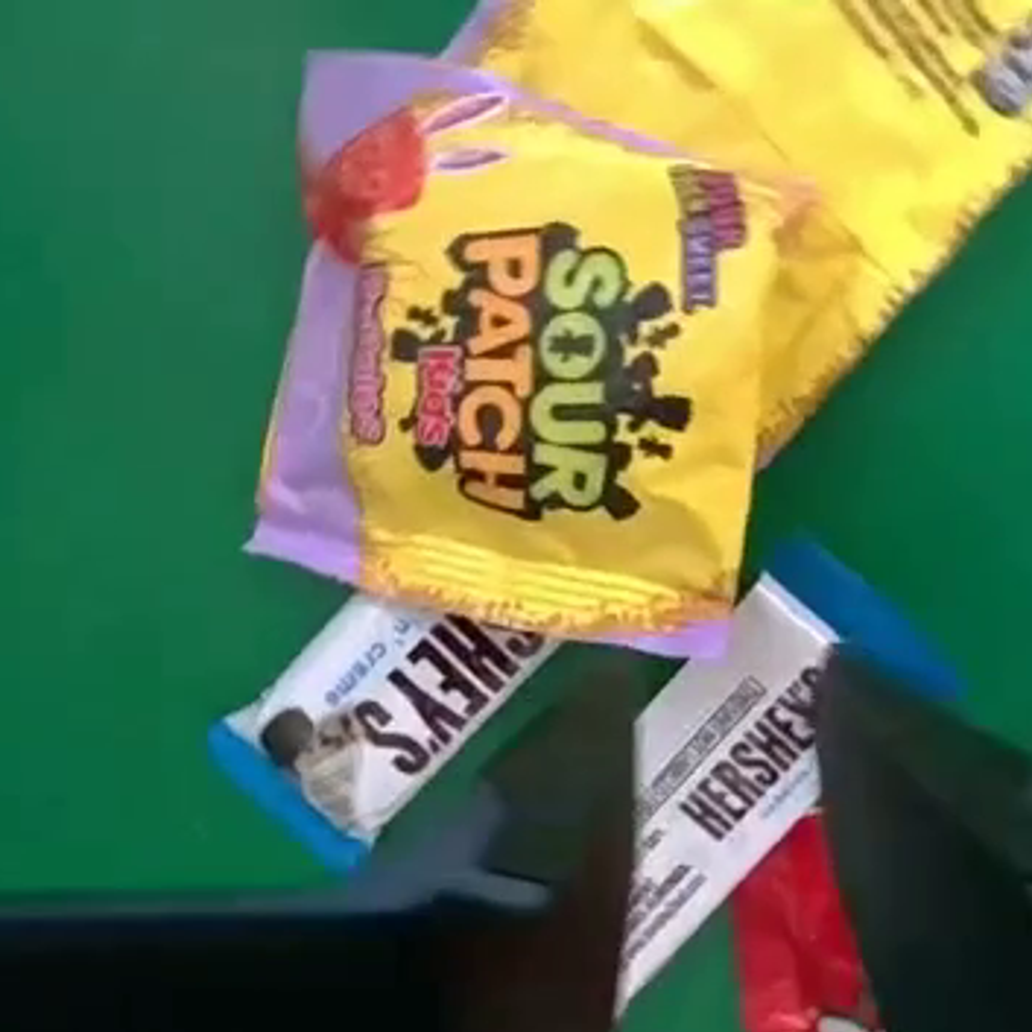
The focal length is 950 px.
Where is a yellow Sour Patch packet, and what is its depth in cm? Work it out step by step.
Position in the image: (516, 439)
Opposite edges: (475, 615), (558, 110)
Size in pixels = √((558 − 475)² + (615 − 110)²) = 512 px
Real size ≈ 6.6 cm
Depth = focal length × real size / size in pixels = 950 × 6.6 / 512 = 12.2 cm
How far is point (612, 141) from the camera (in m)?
0.12
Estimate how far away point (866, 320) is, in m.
0.13
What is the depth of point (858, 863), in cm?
8.6
